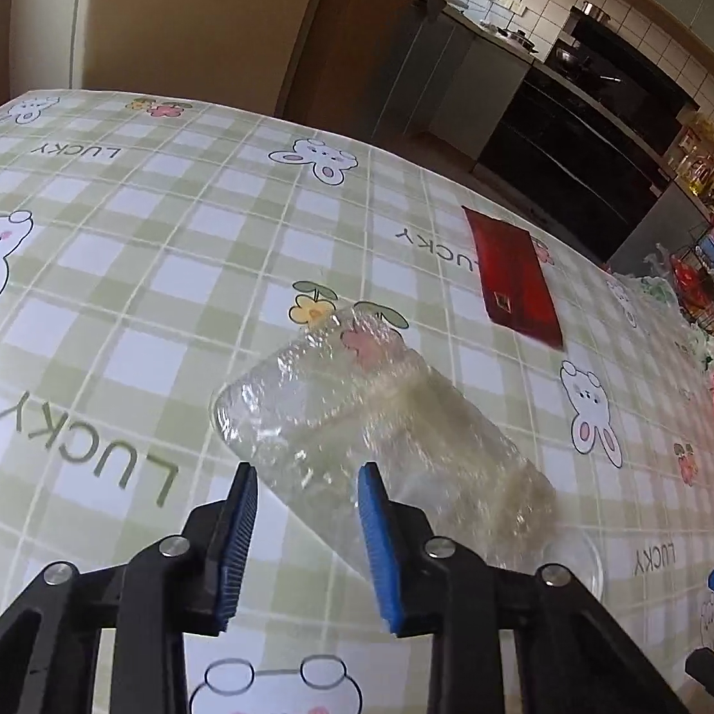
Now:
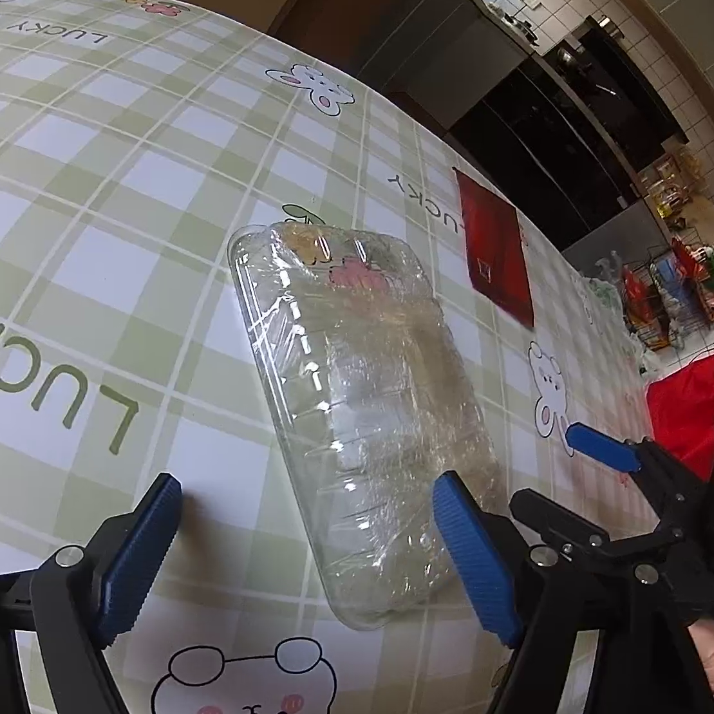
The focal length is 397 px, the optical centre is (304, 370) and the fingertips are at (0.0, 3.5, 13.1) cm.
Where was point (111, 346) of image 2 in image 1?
[154, 423]
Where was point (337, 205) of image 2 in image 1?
[344, 272]
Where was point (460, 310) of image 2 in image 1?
[477, 346]
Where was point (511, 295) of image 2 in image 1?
[534, 320]
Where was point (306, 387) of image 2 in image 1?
[319, 445]
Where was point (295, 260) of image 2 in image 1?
[306, 333]
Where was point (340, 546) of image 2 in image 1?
[360, 575]
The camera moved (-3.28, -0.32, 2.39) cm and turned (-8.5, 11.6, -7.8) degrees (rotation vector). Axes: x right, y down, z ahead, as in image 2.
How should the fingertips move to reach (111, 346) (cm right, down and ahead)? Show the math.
Same point in image 1: (154, 423)
Lens distortion: too large to triangulate
Depth by eye ≈ 12.9 cm
Right of the camera ≈ -6.9 cm
Down from the camera ≈ -0.9 cm
From the fingertips = (right, down, depth) - fingertips = (-6.9, -0.9, 12.9) - (0.0, 3.5, 13.1) = (-6.9, -4.4, -0.2) cm
Would closing now pinch that exact spot? no
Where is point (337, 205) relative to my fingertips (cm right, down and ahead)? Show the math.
Same point in image 1: (344, 272)
Lens distortion: small
Corrected for the turn = (344, 272) rotated by (8.5, -11.6, 7.8) degrees = (281, 208)
Shift in x = 281 - 337 = -56 px
Pixels from centre = 281 - 304 = -23 px
Depth = (focal length × move right - pixels from centre × move ahead) / shift = (397 × (-3.28) - (-23) × 2.39) / (-56) = (-1302.16 - (-54.97)) / (-56) = -1247.19 / (-56) = 22.3 cm
Right of the camera ≈ 1.9 cm
Down from the camera ≈ -10.0 cm
From the fingertips = (right, down, depth) - fingertips = (1.9, -10.0, 22.3) - (0.0, 3.5, 13.1) = (1.9, -13.5, 9.2) cm
Would closing now pinch that exact spot? no
